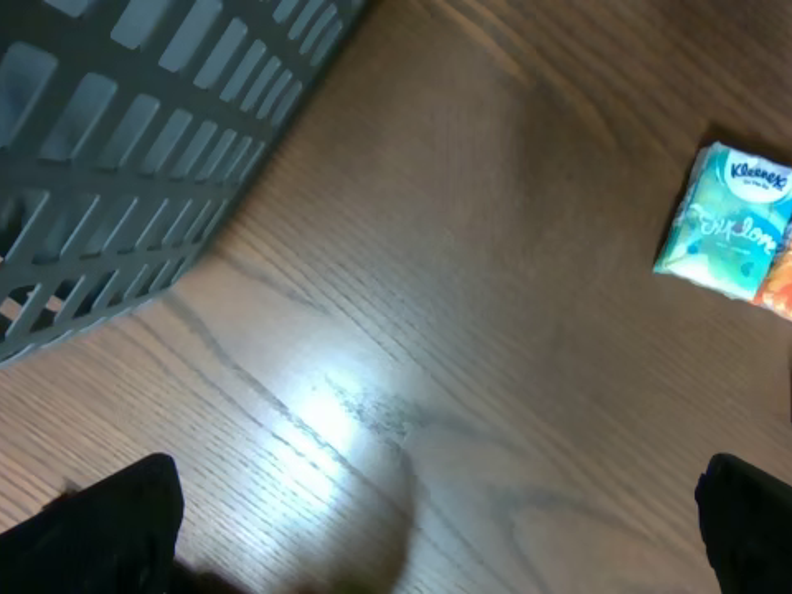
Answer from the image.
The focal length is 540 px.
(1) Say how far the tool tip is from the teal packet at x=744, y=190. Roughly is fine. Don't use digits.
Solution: twenty-seven centimetres
